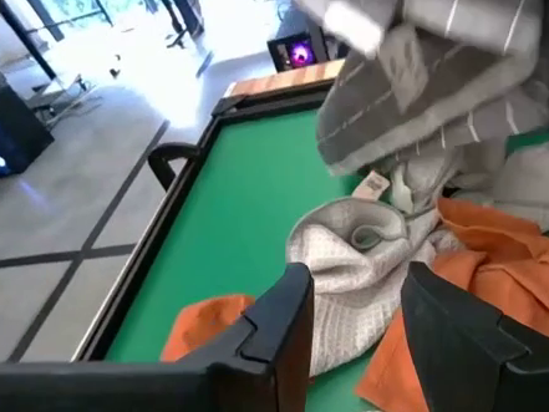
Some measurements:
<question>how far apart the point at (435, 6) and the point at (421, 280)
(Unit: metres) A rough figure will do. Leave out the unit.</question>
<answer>0.2</answer>
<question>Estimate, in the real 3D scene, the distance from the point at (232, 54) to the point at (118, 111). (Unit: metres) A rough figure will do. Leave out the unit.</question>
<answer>1.1</answer>
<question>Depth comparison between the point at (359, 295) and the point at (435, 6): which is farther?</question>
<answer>point at (359, 295)</answer>
